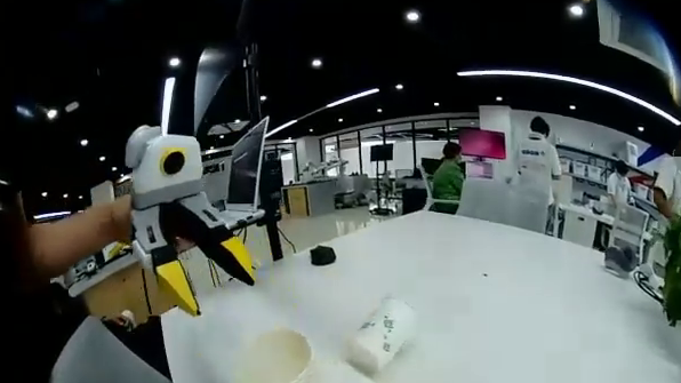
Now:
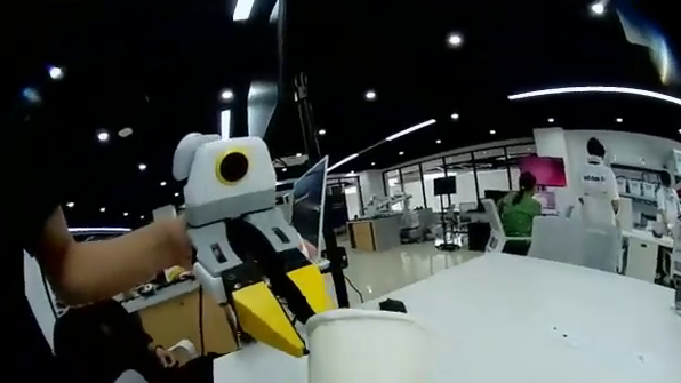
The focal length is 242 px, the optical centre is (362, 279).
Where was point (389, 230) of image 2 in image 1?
[323, 195]
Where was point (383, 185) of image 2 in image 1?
[319, 151]
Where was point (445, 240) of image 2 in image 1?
[378, 205]
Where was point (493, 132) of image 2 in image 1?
[436, 104]
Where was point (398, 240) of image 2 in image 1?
[332, 205]
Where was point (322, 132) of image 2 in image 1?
[264, 98]
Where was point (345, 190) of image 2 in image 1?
[281, 156]
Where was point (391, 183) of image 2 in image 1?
[328, 149]
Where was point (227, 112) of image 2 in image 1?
[173, 79]
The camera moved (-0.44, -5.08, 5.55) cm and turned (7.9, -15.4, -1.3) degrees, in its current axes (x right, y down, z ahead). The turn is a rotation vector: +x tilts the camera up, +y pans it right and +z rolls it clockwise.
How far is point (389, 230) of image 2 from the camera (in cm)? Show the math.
In image 1: (323, 195)
Lens distortion: small
Without the rotation = (323, 195) rotated by (-7.9, 15.4, 1.3) degrees = (390, 231)
Shift in x = 390 - 389 = 1 px, too small to triangulate
Depth ~ 500.1 cm
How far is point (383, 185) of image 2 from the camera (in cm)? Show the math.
In image 1: (319, 151)
Lens distortion: too large to triangulate
Depth ~ 550.1 cm
